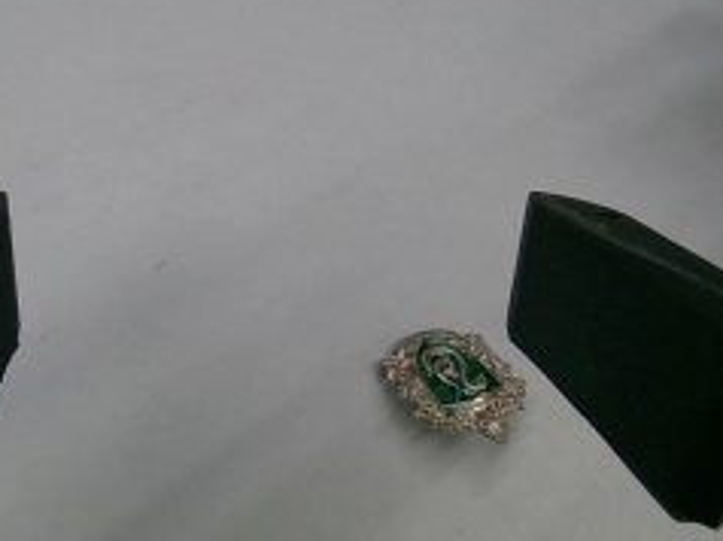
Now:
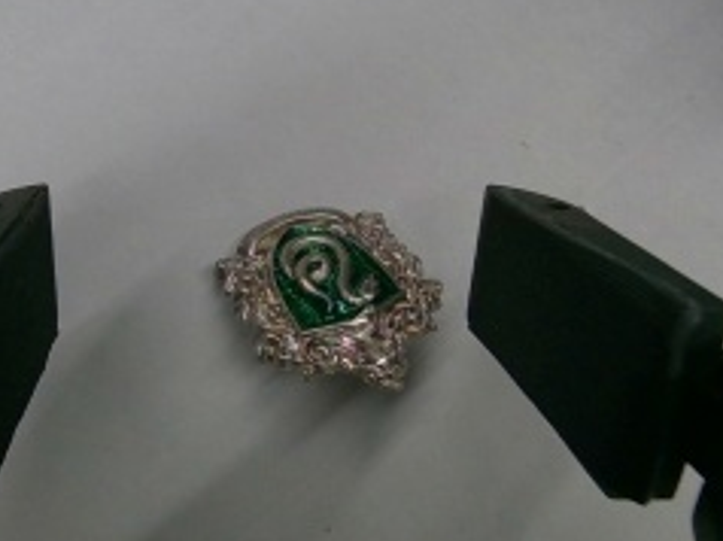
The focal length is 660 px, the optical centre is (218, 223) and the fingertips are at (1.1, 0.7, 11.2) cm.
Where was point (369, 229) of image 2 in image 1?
[475, 345]
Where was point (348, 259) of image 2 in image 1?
[466, 363]
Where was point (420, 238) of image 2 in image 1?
[508, 352]
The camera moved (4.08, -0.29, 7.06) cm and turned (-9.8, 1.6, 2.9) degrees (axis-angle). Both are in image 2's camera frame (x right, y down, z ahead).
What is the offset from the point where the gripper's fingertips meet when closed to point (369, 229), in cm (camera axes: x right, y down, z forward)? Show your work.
Match in image 1: (475, 345)
Lens distortion: small
Corrected for the turn = (475, 345) rotated by (9.8, -1.6, -2.9) degrees = (453, 218)
Parallax in x = 453 - 369 = 84 px
Pixels from centre = 453 - 218 = 235 px
Depth = (focal length * move right - pixels from centre * move ahead) / parallax = (660 * 4.08 - 235 * 7.06) / 84 = (2692.8 - 1659.1) / 84 = 1033.7 / 84 = 12.3 cm
Right of the camera = (x - centre x) * depth / focal length = (369 - 218) * 12.3 / 660 = 2.8 cm
Down from the camera = (y - centre y) * depth / focal length = (229 - 223) * 12.3 / 660 = 0.1 cm
Offset = (right, down, depth) - fingertips = (2.8, 0.1, 12.3) - (1.1, 0.7, 11.2) = (1.7, -0.6, 1.1) cm
Is that point where the fingertips would close? maybe
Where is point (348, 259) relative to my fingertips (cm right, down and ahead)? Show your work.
Match in image 1: (466, 363)
Lens distortion: small
Corrected for the turn = (466, 363) rotated by (9.8, -1.6, -2.9) degrees = (444, 236)
Parallax in x = 444 - 348 = 96 px
Pixels from centre = 444 - 218 = 226 px
Depth = (focal length * move right - pixels from centre * move ahead) / parallax = (660 * 4.08 - 226 * 7.06) / 96 = (2692.8 - 1595.56) / 96 = 1097.24 / 96 = 11.4 cm
Right of the camera = (x - centre x) * depth / focal length = (348 - 218) * 11.4 / 660 = 2.2 cm
Down from the camera = (y - centre y) * depth / focal length = (259 - 223) * 11.4 / 660 = 0.6 cm
Offset = (right, down, depth) - fingertips = (2.2, 0.6, 11.4) - (1.1, 0.7, 11.2) = (1.1, -0.1, 0.2) cm
Is that point where the fingertips would close? yes
